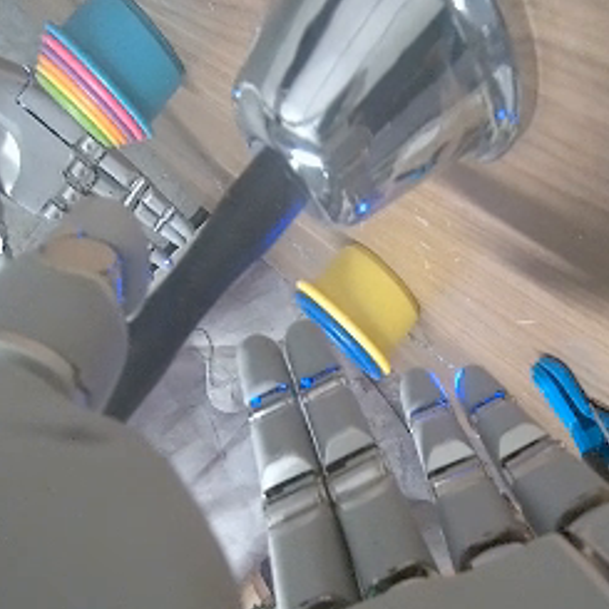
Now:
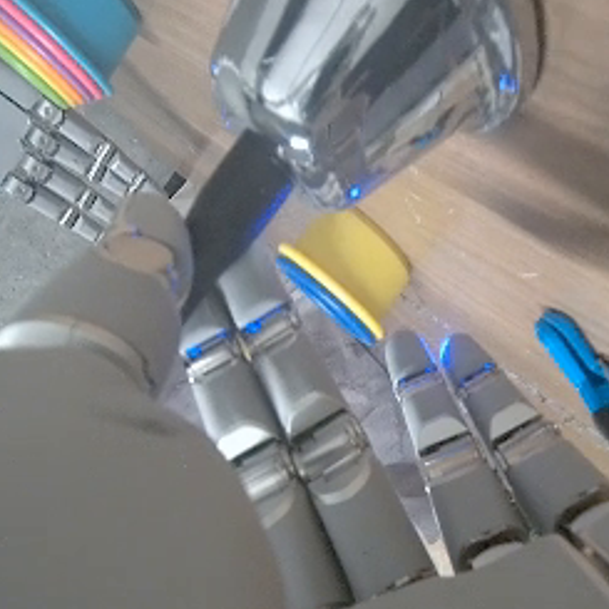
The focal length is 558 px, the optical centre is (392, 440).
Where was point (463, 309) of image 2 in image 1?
[467, 351]
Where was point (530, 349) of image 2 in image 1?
[527, 391]
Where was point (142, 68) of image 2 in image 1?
[181, 113]
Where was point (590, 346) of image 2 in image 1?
[582, 391]
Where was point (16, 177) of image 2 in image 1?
[55, 204]
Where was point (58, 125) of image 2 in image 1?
[98, 160]
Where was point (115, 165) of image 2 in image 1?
[148, 198]
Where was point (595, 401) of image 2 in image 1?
[585, 442]
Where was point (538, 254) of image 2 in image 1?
[534, 304]
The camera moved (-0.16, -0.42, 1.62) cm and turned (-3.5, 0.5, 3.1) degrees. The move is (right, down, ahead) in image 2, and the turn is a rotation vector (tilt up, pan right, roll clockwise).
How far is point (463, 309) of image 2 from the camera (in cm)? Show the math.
Same point in image 1: (467, 351)
Lens distortion: small, but non-square pixels can throw off triangulation
Depth by eye ≈ 35.7 cm
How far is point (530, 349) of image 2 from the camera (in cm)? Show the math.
Same point in image 1: (527, 391)
Lens distortion: small, but non-square pixels can throw off triangulation
Depth by eye ≈ 32.0 cm
